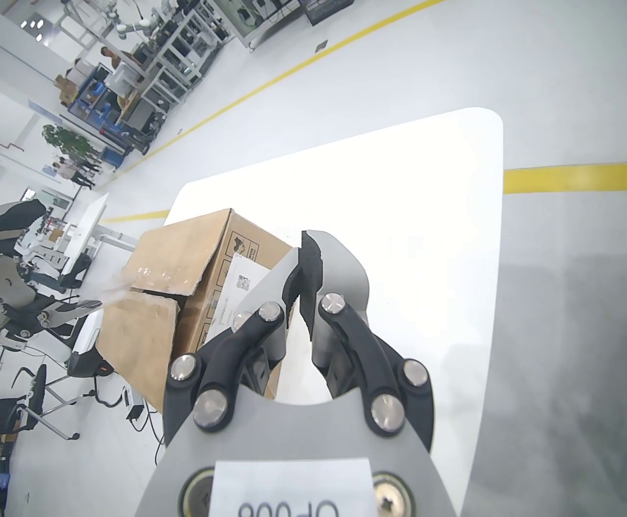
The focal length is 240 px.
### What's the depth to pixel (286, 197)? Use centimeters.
50.4 cm

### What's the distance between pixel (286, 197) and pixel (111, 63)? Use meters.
6.341 m

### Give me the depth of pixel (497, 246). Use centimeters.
24.7 cm

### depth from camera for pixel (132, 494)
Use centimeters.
129.3 cm

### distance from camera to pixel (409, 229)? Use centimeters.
31.7 cm

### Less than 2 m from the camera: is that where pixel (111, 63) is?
no

